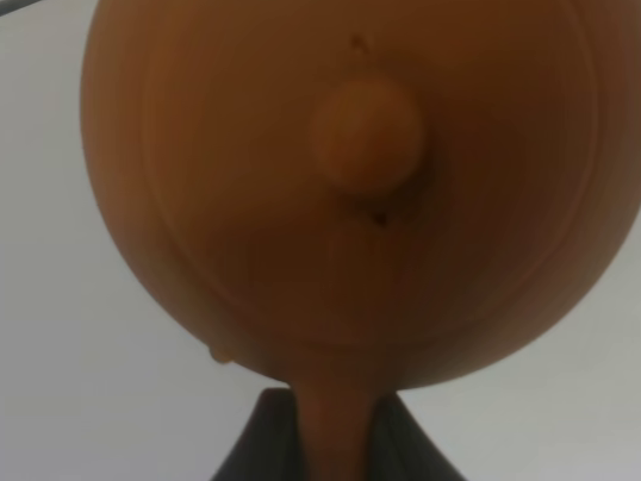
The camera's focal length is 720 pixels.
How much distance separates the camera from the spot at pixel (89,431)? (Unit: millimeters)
~290 millimeters

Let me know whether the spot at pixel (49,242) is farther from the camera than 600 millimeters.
No

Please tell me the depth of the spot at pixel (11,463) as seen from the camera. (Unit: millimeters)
~298 millimeters

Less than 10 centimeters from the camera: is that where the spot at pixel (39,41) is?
No

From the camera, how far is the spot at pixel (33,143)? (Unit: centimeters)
~23.9 centimeters

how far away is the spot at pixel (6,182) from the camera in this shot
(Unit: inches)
~9.6 inches

